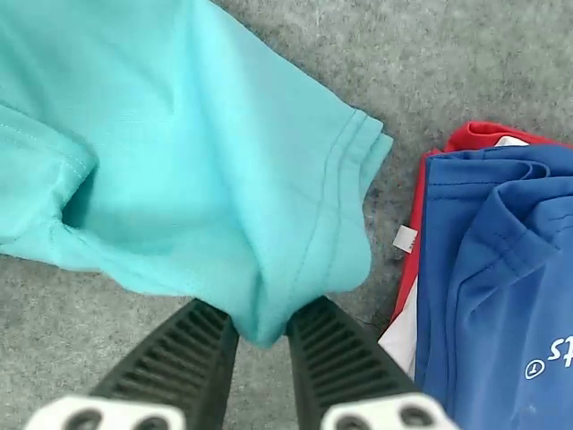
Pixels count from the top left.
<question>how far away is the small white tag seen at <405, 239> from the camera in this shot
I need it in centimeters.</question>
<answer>25.3 cm, roughly.</answer>
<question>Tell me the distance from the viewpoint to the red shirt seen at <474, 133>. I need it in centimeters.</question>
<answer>22.0 cm from the camera.</answer>
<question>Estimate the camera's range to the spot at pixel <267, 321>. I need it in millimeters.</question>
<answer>I'd estimate 120 mm.</answer>
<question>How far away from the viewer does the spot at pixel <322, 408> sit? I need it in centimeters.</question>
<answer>8.3 cm.</answer>
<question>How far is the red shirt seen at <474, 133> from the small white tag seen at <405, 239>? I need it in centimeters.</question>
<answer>7.4 cm or so.</answer>
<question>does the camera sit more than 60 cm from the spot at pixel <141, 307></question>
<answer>no</answer>
